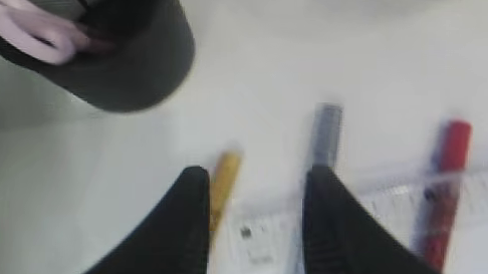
Prompt: Moving the scissors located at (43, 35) away from the photo's centre by pulling: which side is the puller on, right or left?
Response: left

Prompt: On which side of the scissors, right or left as the camera sees it, should a brace go so it doesn't tip when the gripper pushes it sideways?
Response: left

